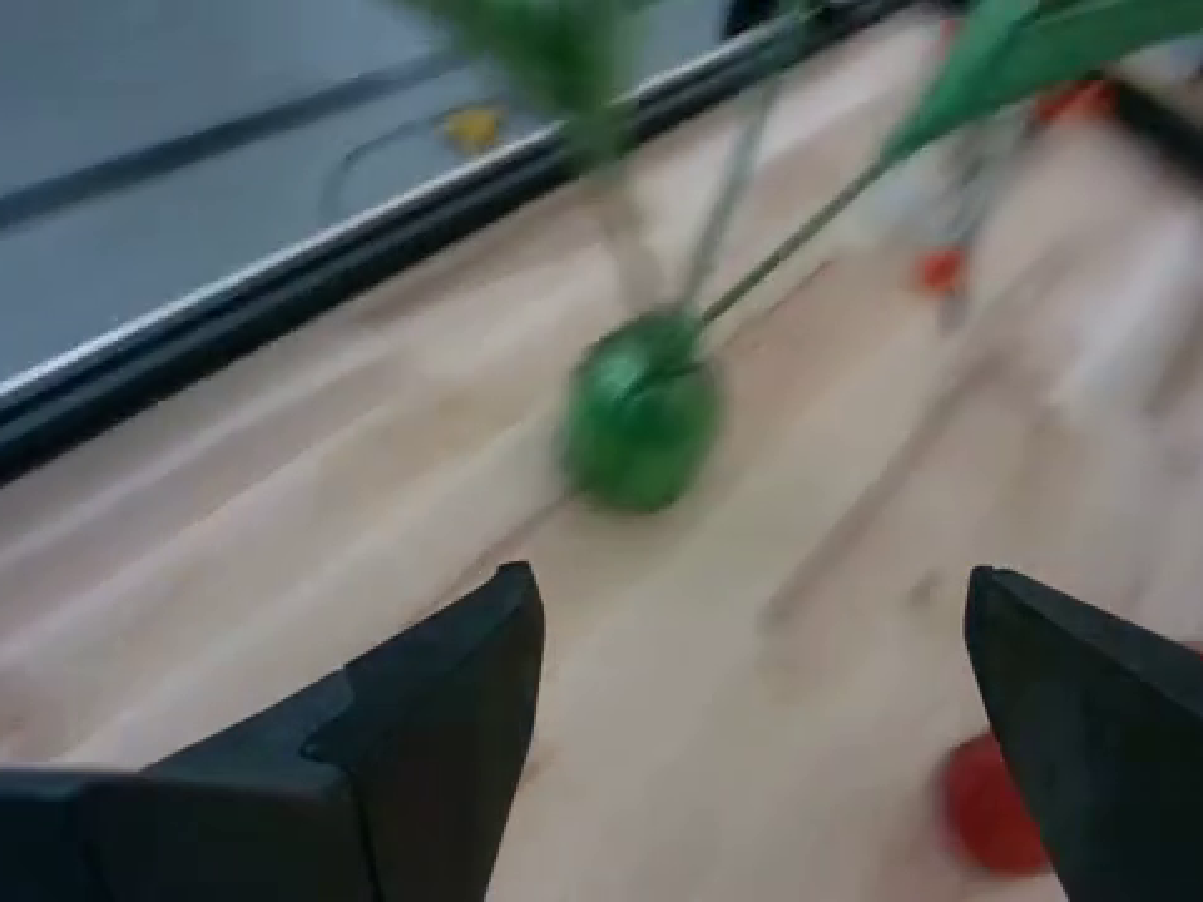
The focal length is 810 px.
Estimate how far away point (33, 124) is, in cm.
145.8
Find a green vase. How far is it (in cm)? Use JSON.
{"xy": [642, 389], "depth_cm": 30.5}
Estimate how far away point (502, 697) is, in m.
0.087
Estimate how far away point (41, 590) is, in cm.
27.0
